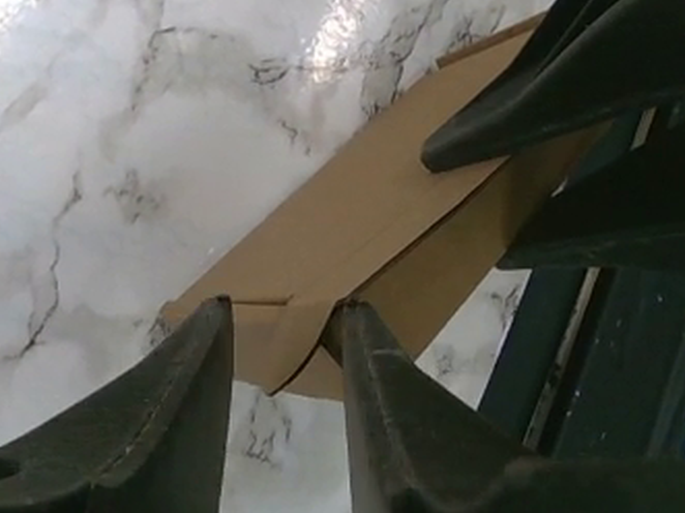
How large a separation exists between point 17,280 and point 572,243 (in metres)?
0.152

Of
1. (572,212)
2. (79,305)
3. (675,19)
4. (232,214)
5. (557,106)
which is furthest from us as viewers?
(232,214)

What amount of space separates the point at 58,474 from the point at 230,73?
20.2cm

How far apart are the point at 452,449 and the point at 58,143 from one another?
187 mm

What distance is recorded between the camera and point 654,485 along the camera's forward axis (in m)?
0.034

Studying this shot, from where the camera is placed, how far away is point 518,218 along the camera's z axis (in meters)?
0.191

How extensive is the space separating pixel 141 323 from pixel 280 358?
8.4 centimetres

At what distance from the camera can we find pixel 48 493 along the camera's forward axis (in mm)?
62

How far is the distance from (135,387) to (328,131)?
18.4cm

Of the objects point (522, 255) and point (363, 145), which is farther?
point (363, 145)

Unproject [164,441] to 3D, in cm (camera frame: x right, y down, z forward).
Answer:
(-1.8, 1.9, 8.4)

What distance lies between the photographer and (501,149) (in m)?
0.167

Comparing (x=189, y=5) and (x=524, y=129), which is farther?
(x=189, y=5)

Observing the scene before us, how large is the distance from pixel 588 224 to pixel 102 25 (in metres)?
0.156

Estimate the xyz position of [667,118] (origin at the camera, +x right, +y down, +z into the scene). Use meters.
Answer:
(0.135, -0.057, 0.337)

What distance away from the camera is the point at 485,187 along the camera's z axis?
0.181 m

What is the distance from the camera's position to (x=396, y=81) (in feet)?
0.936

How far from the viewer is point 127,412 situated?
0.302ft

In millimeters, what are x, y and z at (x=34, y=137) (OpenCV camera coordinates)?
(-90, -35, 231)

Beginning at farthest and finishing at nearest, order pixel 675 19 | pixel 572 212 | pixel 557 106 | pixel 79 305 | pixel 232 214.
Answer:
1. pixel 232 214
2. pixel 79 305
3. pixel 572 212
4. pixel 557 106
5. pixel 675 19

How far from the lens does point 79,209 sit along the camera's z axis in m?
0.236

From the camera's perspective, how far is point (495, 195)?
0.184 metres

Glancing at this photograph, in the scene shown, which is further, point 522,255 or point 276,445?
point 276,445
